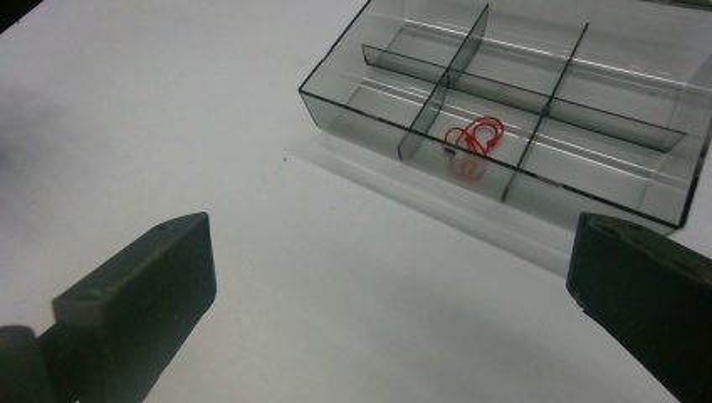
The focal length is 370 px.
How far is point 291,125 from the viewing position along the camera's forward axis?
24.8 centimetres

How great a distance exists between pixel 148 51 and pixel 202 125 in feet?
0.390

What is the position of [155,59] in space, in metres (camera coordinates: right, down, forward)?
(-0.172, -0.124, 0.313)

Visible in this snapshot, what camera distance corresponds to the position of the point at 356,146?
0.229 metres

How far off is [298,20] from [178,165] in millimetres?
152

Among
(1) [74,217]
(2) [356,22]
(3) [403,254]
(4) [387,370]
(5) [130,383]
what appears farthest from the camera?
(1) [74,217]

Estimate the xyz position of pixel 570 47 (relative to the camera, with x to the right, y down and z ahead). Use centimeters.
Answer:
(13.6, -9.8, 22.8)

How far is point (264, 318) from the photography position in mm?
191

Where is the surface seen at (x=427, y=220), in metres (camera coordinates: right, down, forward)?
(0.040, 0.010, 0.198)

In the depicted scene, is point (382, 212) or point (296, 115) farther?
point (296, 115)

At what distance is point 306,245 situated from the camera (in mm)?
205

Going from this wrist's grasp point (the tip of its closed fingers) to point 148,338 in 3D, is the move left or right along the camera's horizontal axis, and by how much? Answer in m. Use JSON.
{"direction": "left", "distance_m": 0.047}

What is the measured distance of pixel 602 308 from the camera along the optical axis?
79 millimetres

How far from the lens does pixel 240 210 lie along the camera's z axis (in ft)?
0.737

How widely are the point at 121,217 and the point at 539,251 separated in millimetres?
255

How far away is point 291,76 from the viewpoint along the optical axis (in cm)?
27.0

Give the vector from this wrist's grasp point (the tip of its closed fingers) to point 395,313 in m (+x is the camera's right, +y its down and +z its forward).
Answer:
(0.011, 0.046, 0.067)

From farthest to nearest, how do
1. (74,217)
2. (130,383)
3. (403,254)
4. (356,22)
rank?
(74,217)
(356,22)
(403,254)
(130,383)

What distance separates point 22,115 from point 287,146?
25.9cm

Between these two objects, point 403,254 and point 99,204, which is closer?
point 403,254

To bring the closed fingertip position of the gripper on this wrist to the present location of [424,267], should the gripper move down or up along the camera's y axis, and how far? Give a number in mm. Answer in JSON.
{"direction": "down", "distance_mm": 25}

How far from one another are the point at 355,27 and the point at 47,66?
317 millimetres

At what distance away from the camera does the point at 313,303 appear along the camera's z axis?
0.622ft

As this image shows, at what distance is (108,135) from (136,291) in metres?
0.275

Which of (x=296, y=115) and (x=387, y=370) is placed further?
(x=296, y=115)

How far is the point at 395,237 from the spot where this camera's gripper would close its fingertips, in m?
0.086

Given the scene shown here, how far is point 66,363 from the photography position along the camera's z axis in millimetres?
53
